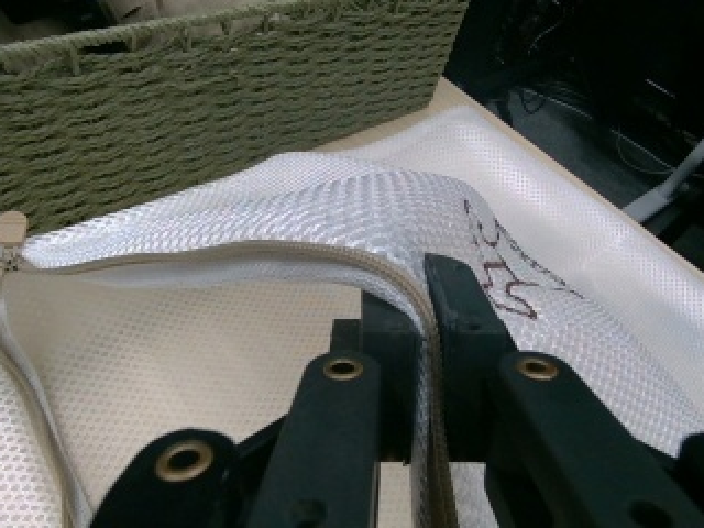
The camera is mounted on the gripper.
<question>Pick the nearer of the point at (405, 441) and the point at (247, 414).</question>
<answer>The point at (405, 441).</answer>
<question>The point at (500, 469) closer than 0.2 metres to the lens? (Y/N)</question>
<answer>Y.</answer>
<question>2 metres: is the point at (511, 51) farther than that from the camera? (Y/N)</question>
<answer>N.</answer>
